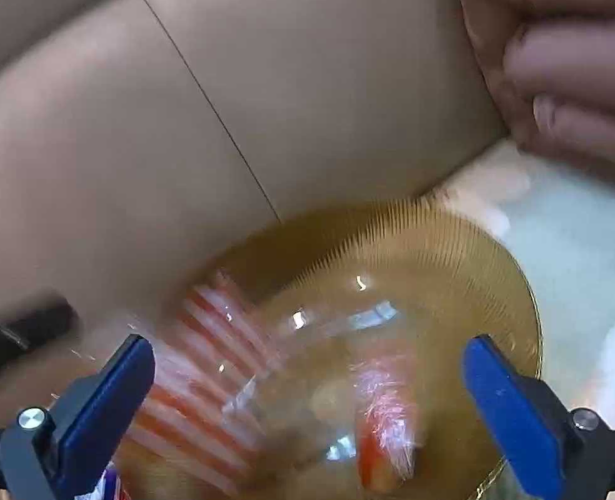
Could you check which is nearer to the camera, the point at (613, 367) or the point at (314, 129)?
The point at (613, 367)
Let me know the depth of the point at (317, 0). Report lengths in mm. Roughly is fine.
306 millimetres
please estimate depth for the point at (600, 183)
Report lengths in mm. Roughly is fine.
318 millimetres
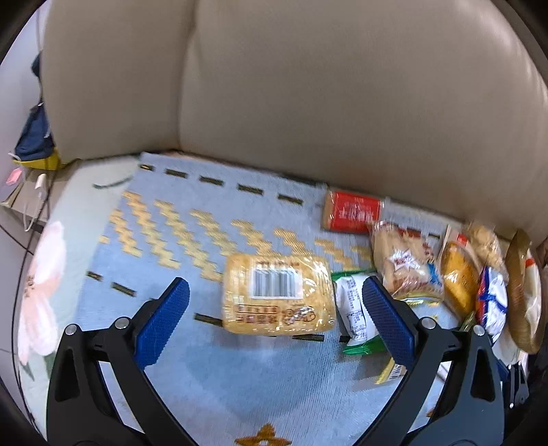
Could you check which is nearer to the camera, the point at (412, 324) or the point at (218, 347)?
The point at (412, 324)
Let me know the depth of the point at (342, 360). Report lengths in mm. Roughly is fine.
161 millimetres
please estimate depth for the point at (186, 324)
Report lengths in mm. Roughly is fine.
160 millimetres
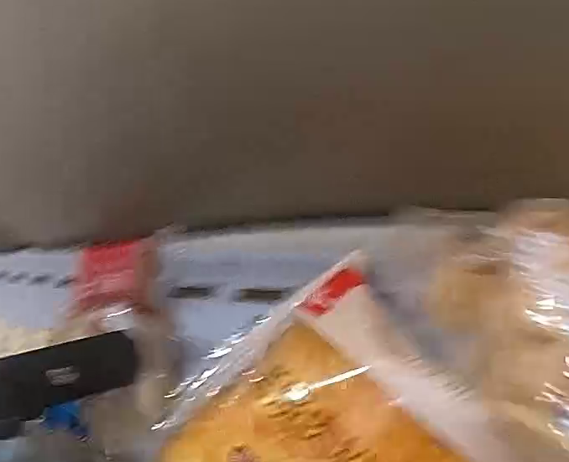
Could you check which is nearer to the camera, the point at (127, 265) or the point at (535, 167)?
The point at (535, 167)
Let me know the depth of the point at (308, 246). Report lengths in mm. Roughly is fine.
202 millimetres
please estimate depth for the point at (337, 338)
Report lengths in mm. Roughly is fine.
124 millimetres
